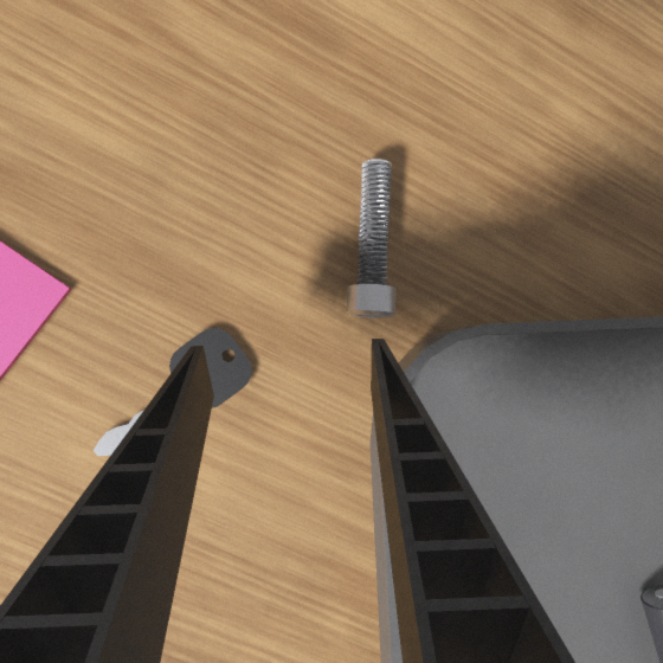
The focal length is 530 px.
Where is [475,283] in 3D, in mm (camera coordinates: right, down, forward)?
(50, -17, 182)

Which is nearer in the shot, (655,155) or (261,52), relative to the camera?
(261,52)

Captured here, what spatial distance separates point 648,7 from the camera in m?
0.199

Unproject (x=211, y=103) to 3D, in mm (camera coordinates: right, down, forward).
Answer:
(-39, -74, 170)

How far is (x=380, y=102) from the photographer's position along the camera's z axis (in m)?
0.180

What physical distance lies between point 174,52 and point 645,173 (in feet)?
0.564

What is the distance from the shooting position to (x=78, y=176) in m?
0.163

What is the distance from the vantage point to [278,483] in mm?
168

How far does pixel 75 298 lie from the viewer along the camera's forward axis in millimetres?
161

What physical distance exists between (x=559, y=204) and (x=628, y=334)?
52 mm

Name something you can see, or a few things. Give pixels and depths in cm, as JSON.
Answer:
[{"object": "key", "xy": [220, 375], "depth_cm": 16.4}, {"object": "bolt", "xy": [373, 245], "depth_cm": 16.5}]

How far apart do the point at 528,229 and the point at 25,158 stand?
16.6cm

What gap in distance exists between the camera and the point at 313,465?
0.558 ft

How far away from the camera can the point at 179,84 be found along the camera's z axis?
0.554 feet

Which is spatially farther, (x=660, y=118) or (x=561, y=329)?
(x=660, y=118)

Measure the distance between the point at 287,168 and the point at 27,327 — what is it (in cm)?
9.3

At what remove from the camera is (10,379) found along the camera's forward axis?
0.514ft
